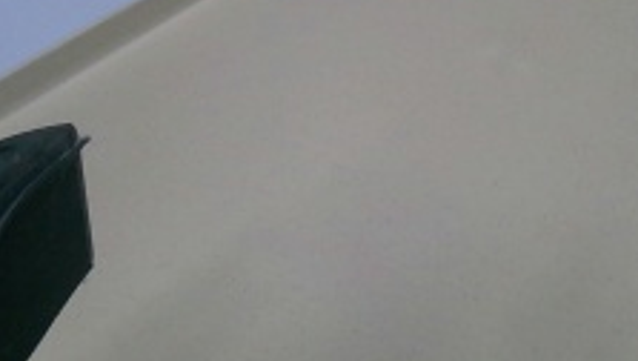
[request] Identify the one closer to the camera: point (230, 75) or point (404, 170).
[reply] point (404, 170)
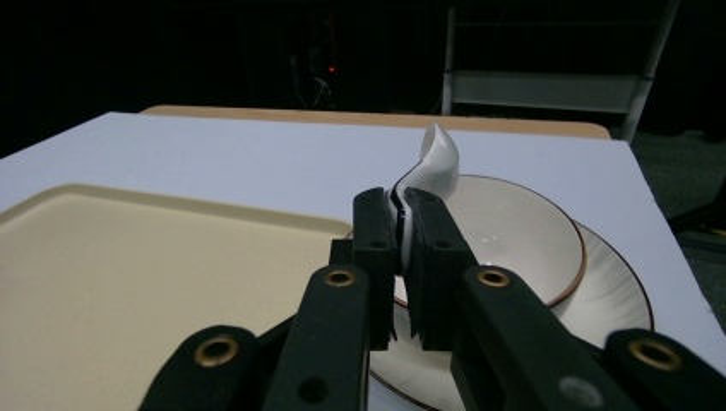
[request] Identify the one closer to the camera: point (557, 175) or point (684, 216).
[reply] point (557, 175)
